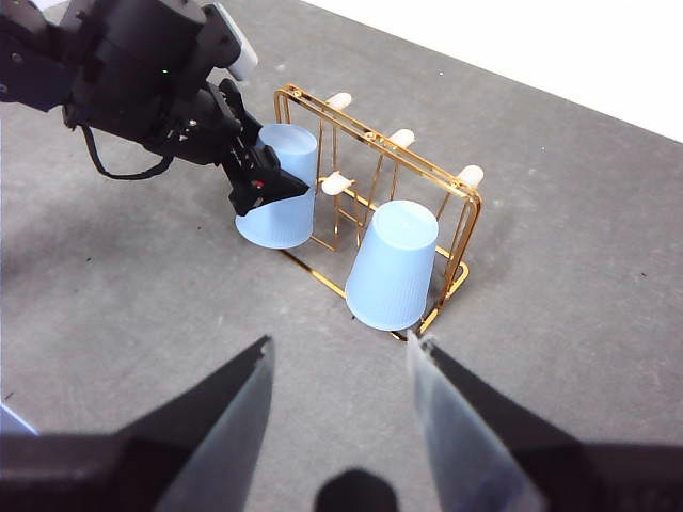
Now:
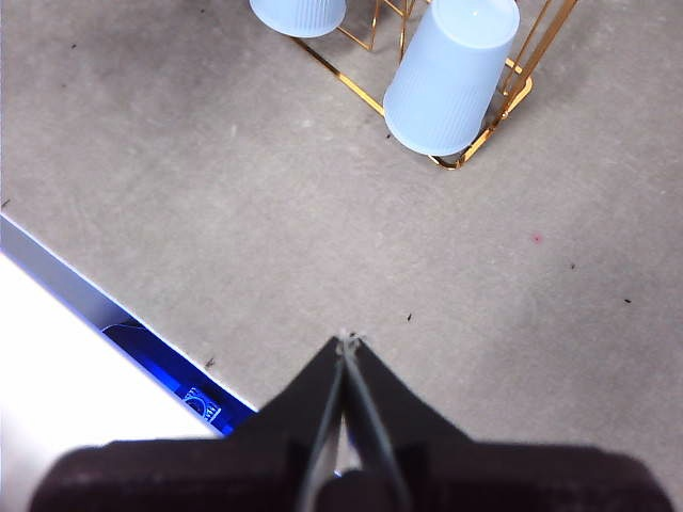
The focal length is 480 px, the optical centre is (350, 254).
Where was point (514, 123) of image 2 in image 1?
[458, 301]
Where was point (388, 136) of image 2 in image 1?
[353, 317]
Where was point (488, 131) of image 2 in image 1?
[436, 309]
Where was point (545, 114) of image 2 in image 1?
[483, 293]
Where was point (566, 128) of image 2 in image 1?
[501, 304]
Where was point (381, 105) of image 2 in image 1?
[345, 292]
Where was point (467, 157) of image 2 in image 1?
[422, 331]
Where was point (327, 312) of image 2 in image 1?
[302, 485]
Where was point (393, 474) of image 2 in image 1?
on the gripper
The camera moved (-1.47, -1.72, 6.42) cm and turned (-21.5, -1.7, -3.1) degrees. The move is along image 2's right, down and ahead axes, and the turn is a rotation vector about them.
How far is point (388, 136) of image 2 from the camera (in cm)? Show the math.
Match in image 1: (353, 317)
Lens distortion: small
Corrected for the turn = (353, 317) rotated by (21.5, 1.7, 3.1) degrees = (369, 135)
Shift in x = 369 − 388 = -19 px
Pixels from centre = 369 − 350 = 19 px
Depth = (focal length × move right − pixels from centre × move ahead) ÷ shift = (480 × (-1.47) − 19 × 6.42) ÷ (-19) = (-705.6 − 121.98) ÷ (-19) = -827.58 ÷ (-19) = 43.6 cm
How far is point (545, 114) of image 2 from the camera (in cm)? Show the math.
Match in image 1: (483, 293)
Lens distortion: small
Corrected for the turn = (483, 293) rotated by (21.5, 1.7, 3.1) degrees = (507, 116)
Shift in x = 507 − 545 = -38 px
Pixels from centre = 507 − 350 = 157 px
Depth = (focal length × move right − pixels from centre × move ahead) ÷ shift = (480 × (-1.47) − 157 × 6.42) ÷ (-38) = (-705.6 − 1007.94) ÷ (-38) = -1713.54 ÷ (-38) = 45.1 cm
